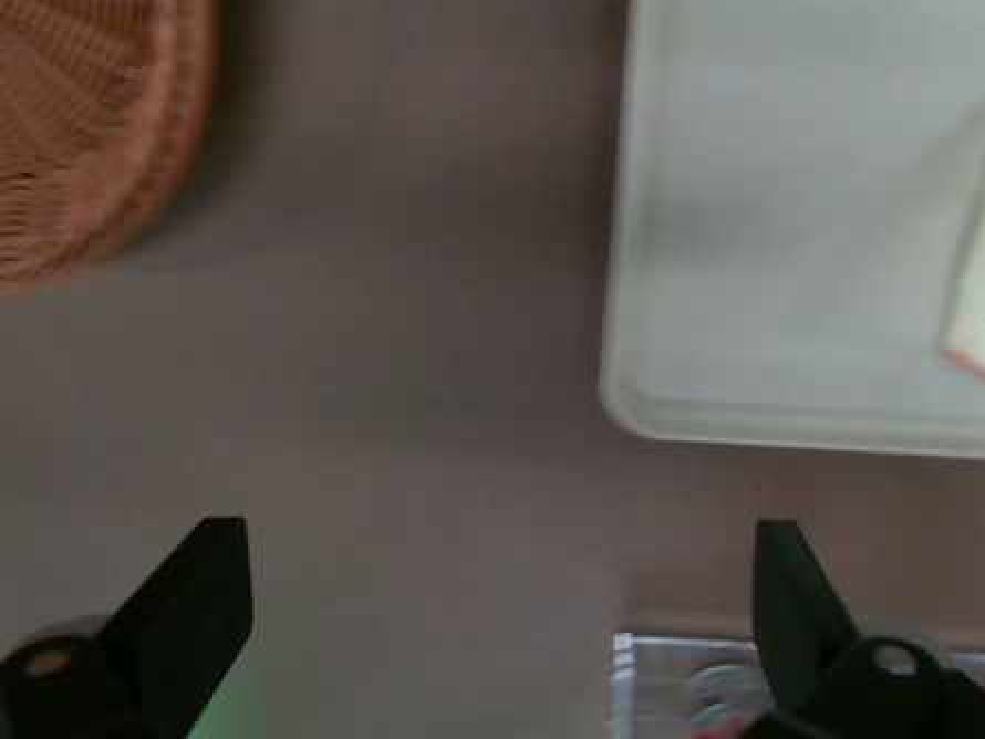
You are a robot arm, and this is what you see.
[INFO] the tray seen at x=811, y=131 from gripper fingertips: 26.8 centimeters
